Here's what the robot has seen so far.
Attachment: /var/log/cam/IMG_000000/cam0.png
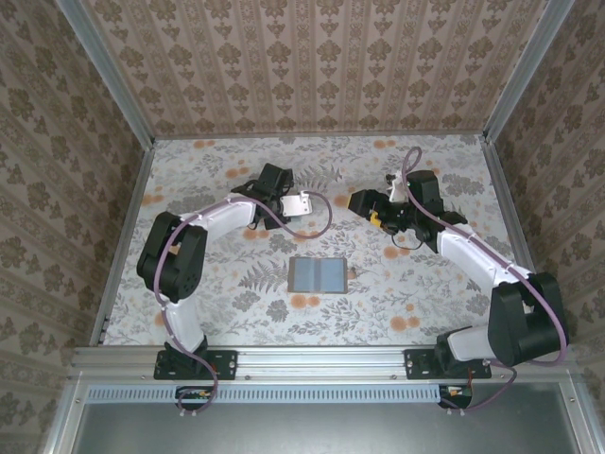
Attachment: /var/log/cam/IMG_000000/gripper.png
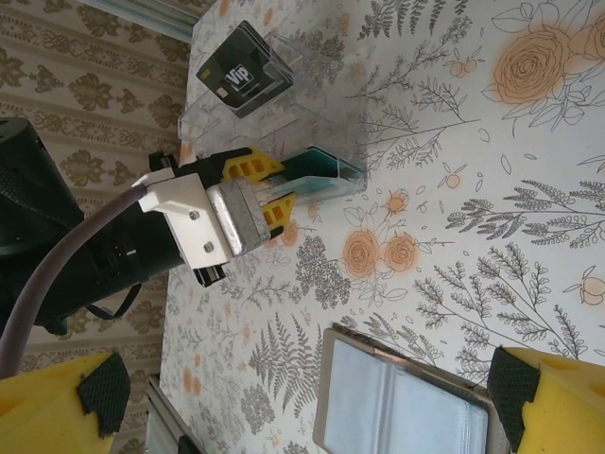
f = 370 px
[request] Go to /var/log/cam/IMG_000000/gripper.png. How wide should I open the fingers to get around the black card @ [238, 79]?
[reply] approximately 56 mm
